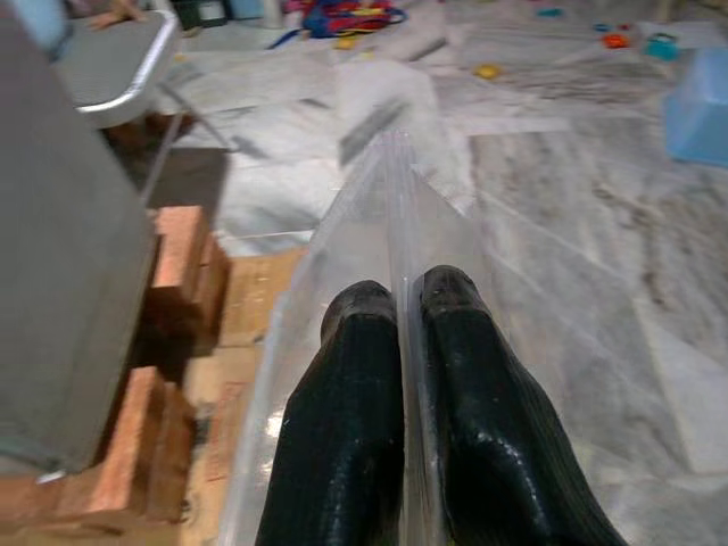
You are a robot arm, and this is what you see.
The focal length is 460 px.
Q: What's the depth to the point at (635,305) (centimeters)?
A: 96.8cm, roughly.
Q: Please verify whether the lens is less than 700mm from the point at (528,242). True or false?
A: False.
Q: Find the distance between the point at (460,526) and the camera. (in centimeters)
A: Depth: 6.3cm.
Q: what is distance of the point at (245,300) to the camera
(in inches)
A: Roughly 39.7in from the viewpoint.
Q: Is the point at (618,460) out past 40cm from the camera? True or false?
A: True.
